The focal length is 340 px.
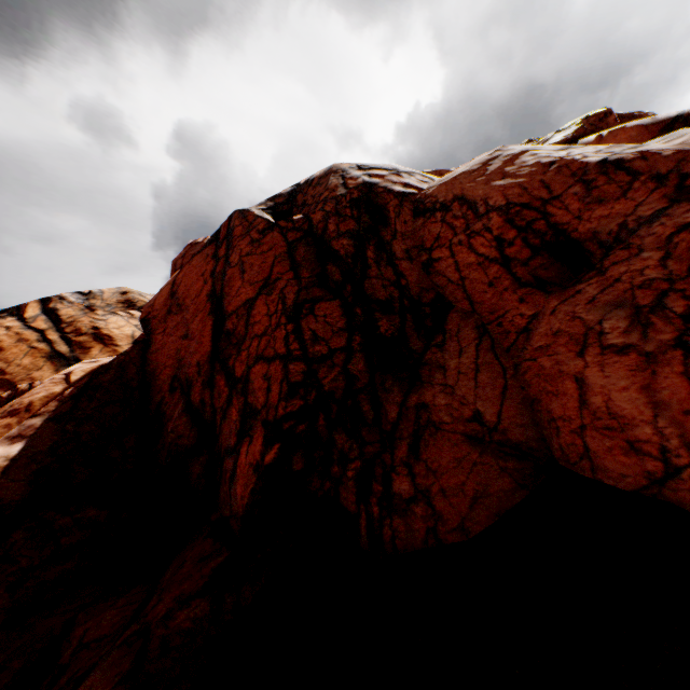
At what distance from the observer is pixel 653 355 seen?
584 centimetres

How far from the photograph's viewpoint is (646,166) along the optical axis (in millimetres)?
7312

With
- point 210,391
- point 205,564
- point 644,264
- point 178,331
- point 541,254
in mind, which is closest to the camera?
point 644,264

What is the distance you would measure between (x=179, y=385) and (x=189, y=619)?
694 centimetres

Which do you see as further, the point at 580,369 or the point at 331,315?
the point at 331,315

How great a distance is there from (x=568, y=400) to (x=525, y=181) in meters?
5.65

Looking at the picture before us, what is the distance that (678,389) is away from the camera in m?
5.40

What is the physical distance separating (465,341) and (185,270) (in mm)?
10967

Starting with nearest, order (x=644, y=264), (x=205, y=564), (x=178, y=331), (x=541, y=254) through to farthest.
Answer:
(x=644, y=264)
(x=205, y=564)
(x=541, y=254)
(x=178, y=331)

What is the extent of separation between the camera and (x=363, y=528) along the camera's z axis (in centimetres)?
703

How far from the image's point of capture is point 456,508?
21.7 feet

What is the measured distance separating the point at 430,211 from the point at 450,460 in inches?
289

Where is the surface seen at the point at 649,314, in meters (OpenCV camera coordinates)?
(5.44, -0.55, 6.16)

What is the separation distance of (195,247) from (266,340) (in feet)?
33.5

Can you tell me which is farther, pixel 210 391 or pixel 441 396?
pixel 210 391

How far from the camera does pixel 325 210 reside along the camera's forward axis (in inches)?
432

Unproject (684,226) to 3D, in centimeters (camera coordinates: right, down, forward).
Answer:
(622, -217, 633)

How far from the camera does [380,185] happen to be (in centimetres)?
1173

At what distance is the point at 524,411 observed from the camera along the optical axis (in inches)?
303

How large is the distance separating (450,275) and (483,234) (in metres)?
1.36

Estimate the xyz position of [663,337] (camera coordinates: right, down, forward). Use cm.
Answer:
(542, -12, 587)

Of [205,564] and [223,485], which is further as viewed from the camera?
[223,485]

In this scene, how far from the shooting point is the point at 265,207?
13578mm
